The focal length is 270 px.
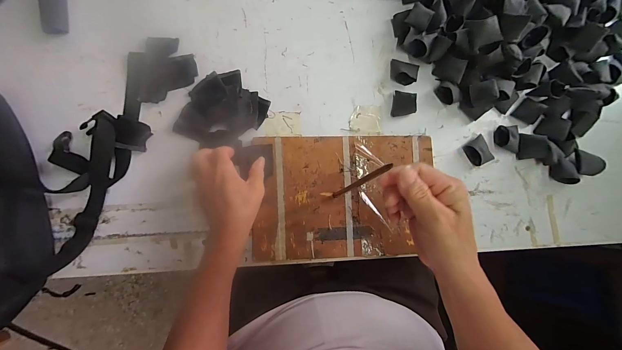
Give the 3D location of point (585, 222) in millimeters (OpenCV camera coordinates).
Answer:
(448, 78, 444)

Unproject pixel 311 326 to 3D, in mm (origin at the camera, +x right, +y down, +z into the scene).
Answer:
(1, 198, 356)

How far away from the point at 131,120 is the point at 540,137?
0.616 metres

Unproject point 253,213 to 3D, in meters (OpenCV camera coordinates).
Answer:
(-0.071, 0.048, 0.339)

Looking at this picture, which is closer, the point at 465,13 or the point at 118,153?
the point at 118,153

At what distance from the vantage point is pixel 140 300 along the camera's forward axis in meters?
1.079

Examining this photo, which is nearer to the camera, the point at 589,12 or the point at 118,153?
the point at 118,153

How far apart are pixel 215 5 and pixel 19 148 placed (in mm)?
330

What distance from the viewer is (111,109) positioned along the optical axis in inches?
15.57

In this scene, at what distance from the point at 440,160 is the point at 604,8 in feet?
1.233

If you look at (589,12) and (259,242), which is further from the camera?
(589,12)

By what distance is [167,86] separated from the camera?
406mm

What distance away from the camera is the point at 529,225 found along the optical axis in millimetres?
428

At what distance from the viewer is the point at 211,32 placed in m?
0.426

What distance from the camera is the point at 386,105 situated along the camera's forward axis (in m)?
0.437

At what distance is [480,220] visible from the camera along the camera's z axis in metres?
0.428

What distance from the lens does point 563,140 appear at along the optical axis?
429mm

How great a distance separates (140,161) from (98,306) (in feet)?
3.410

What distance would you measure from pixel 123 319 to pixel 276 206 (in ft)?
3.540

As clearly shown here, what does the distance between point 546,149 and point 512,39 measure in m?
0.174

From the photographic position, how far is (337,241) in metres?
0.393
